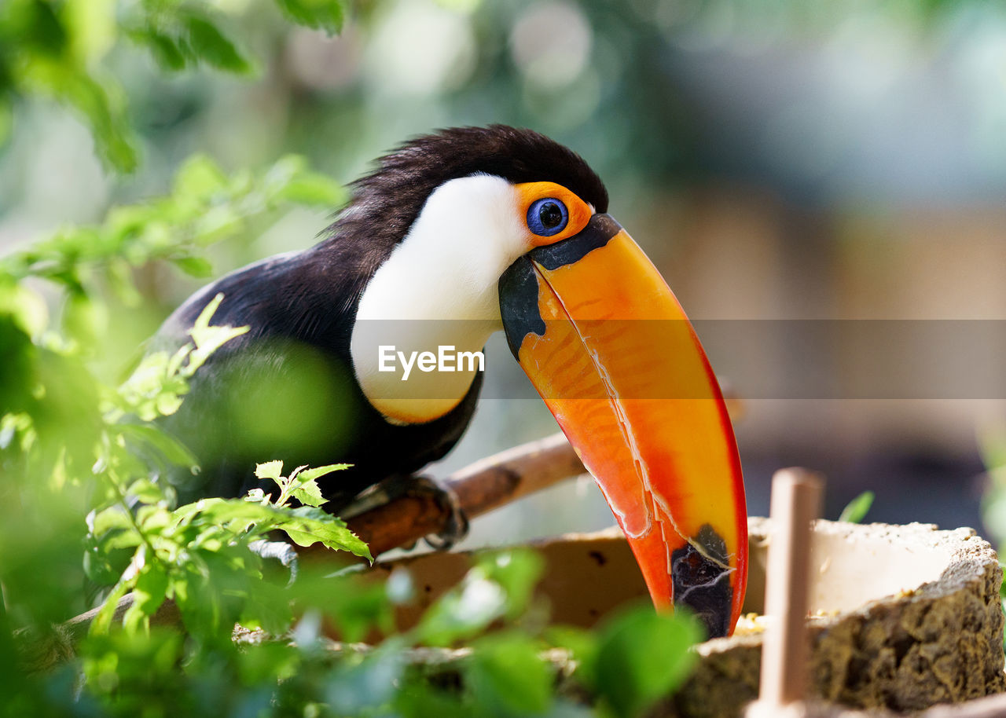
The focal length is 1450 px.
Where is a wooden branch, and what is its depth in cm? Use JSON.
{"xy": [383, 525], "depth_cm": 73.6}
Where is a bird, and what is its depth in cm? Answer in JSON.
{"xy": [445, 298], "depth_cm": 66.7}
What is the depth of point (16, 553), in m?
0.415
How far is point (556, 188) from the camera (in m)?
0.662
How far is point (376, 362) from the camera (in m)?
0.666
